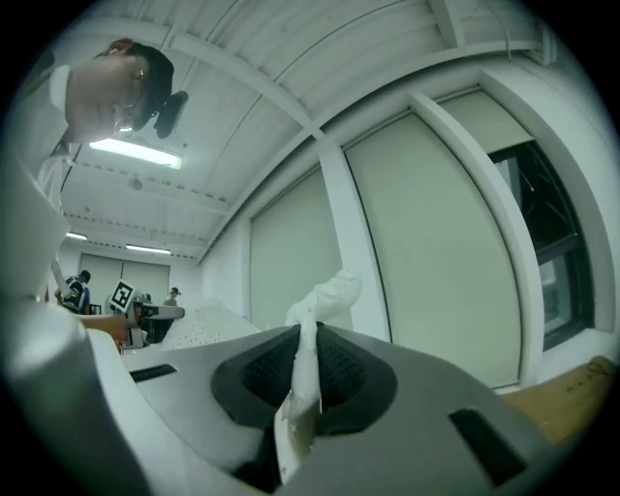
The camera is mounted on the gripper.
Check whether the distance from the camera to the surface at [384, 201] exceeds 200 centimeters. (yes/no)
No.
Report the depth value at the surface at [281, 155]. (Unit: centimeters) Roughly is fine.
147
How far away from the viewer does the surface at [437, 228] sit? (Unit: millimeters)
767
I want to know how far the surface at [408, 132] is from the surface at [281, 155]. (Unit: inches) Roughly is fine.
51
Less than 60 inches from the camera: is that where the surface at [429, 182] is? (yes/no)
Yes.
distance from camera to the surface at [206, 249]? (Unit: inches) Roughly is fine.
130
